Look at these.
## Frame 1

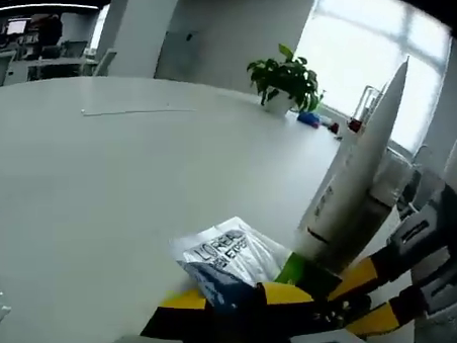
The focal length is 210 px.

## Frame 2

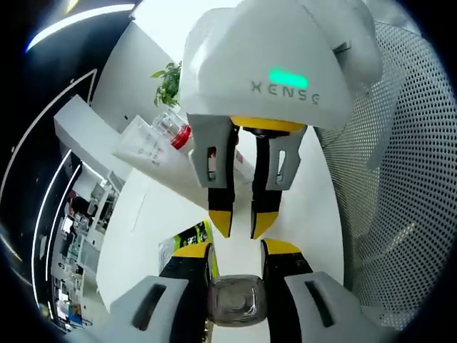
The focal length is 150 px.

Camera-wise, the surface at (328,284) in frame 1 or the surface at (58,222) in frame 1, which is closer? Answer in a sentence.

Of the surface at (328,284) in frame 1 and the surface at (58,222) in frame 1, the one in front from the camera's view is the surface at (58,222) in frame 1.

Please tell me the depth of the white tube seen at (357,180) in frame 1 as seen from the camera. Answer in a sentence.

The depth of the white tube seen at (357,180) in frame 1 is 5.3 inches.

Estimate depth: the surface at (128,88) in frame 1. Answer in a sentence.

The estimated depth of the surface at (128,88) in frame 1 from the camera is 25.0 inches.

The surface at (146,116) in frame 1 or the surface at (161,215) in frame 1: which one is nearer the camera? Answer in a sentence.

Comparing how far the surface at (146,116) in frame 1 and the surface at (161,215) in frame 1 are from the camera, the nearer is the surface at (161,215) in frame 1.

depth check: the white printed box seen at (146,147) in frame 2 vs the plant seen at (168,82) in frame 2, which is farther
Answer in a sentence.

Between the white printed box seen at (146,147) in frame 2 and the plant seen at (168,82) in frame 2, the greater distance from the camera belongs to the plant.

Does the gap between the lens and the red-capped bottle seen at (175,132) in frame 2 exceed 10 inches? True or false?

False

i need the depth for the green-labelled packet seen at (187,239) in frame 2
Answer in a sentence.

The green-labelled packet seen at (187,239) in frame 2 appears at a camera distance of 9.9 inches.

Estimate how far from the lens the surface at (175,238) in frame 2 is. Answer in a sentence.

The distance between the camera and the surface at (175,238) in frame 2 comes out to 10.6 inches.

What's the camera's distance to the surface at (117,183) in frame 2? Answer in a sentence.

From where the picture was taken, the surface at (117,183) in frame 2 is about 60.0 inches away.

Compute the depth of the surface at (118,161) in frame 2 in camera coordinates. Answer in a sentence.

The depth of the surface at (118,161) in frame 2 is 87.6 inches.

